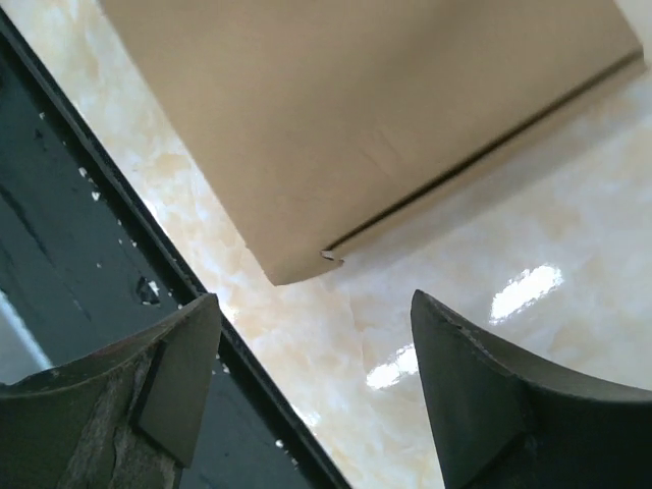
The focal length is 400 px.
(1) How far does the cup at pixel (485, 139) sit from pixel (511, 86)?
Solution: No cup in view, so I can't say.
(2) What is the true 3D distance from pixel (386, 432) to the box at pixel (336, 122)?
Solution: 0.161 m
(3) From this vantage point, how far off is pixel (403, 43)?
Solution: 0.149 m
